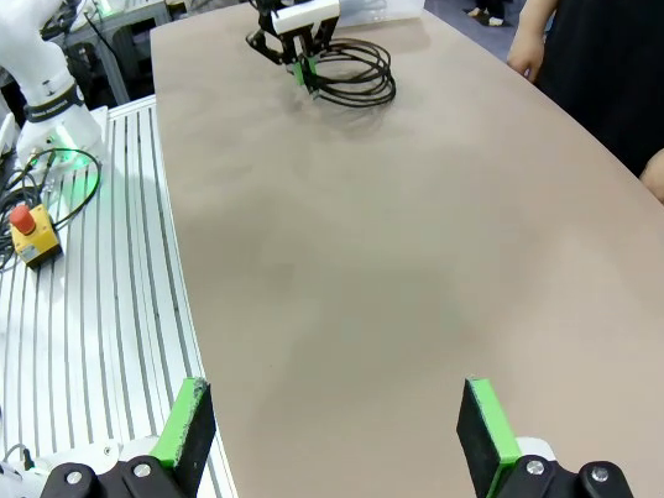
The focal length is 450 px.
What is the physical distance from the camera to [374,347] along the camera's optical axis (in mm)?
382

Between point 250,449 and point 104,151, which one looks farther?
point 104,151

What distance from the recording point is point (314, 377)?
14.43 inches

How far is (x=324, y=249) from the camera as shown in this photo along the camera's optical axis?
17.96 inches

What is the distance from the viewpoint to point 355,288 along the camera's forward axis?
0.424 metres

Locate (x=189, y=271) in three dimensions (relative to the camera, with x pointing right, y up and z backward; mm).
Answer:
(-148, -22, -447)

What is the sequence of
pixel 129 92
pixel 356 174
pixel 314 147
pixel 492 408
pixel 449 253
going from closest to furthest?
1. pixel 492 408
2. pixel 449 253
3. pixel 356 174
4. pixel 314 147
5. pixel 129 92

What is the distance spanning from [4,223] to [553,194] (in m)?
0.962

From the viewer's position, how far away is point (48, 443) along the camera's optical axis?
1.514 feet

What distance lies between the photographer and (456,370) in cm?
36.3

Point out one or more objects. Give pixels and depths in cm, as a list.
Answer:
- emergency-stop button (26, 231): 61.7 cm
- coil (357, 72): 69.7 cm

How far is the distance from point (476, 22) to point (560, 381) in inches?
131.80

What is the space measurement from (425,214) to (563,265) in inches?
6.32

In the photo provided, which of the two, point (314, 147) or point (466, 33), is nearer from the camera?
point (314, 147)

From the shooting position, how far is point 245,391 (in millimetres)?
359

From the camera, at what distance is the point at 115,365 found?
53.6cm

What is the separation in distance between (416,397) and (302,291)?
14.8 cm

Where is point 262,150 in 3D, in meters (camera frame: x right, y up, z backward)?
(-0.090, 0.130, -0.569)
